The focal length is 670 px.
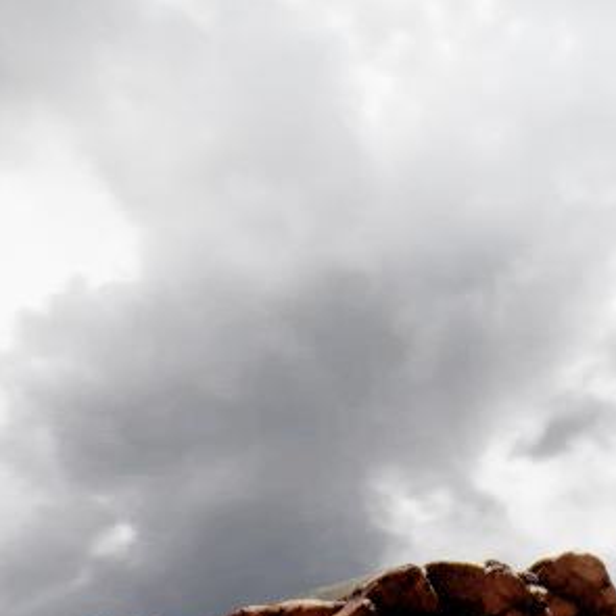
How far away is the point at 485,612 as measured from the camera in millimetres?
21916

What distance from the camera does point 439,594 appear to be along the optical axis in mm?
23619

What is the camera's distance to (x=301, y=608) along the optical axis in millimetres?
24759

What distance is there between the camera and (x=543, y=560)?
106 ft

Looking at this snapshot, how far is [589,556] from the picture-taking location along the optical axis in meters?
30.8

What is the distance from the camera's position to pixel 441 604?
23.4m

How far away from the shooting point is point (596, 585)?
30126 millimetres
